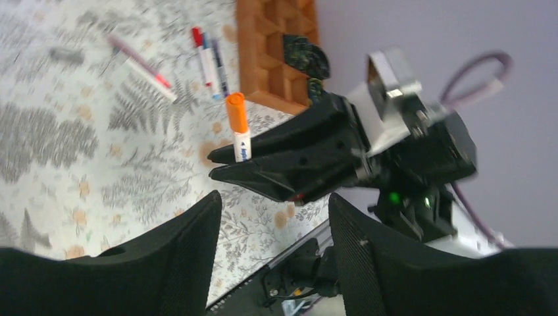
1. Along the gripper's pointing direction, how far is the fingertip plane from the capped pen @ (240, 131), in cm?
Measured along the approach axis, the fingertips are short of the capped pen @ (240, 131) by 6.2 centimetres.
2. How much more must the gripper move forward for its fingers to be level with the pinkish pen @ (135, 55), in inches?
The forward offset of the pinkish pen @ (135, 55) from the gripper's fingertips along the gripper's pointing direction is 11.8 inches.
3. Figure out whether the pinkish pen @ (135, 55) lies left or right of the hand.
With the gripper as reference, the pinkish pen @ (135, 55) sits to the left.
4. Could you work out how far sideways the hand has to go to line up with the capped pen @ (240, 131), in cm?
Laterally, the capped pen @ (240, 131) lies away from the gripper tips by 2.6 centimetres left.
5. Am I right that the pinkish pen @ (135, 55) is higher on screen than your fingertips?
Yes.
